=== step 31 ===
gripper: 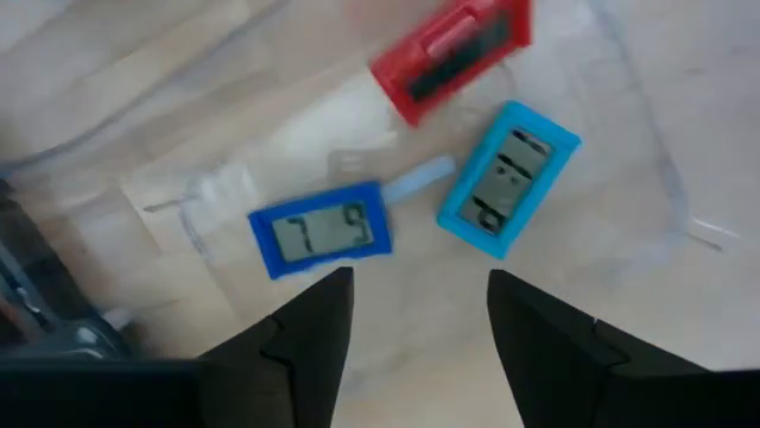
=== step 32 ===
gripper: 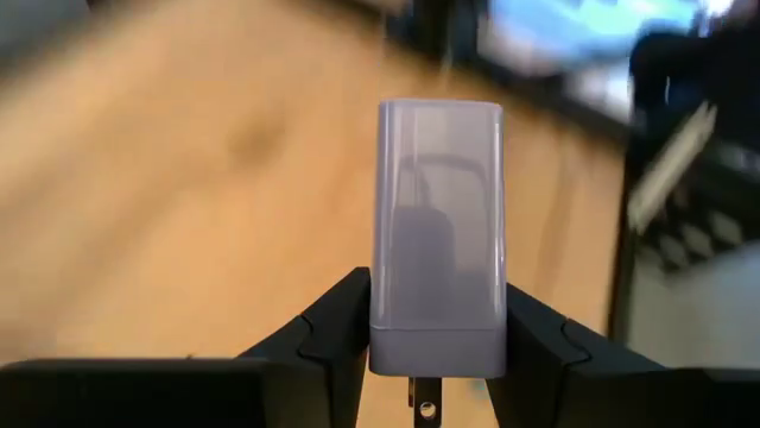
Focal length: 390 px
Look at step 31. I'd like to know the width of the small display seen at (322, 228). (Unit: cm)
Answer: Approx. 3.3 cm.
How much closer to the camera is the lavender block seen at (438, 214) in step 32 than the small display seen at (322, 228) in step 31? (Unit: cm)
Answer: 10.2 cm.
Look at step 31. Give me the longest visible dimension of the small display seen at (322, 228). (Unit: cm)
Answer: Approx. 6.3 cm.
